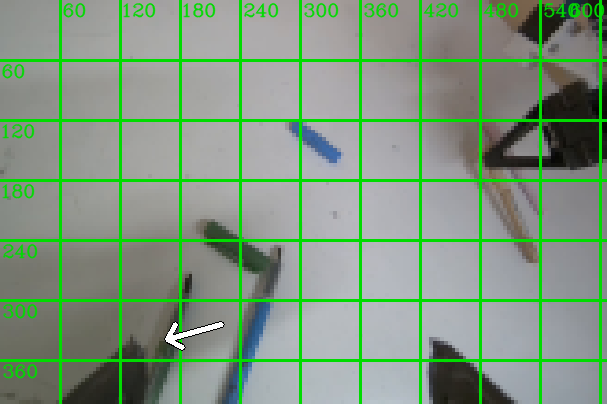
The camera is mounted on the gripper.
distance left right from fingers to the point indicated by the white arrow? Something like 3.1 inches left.
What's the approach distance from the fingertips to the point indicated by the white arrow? About 2.7 inches.
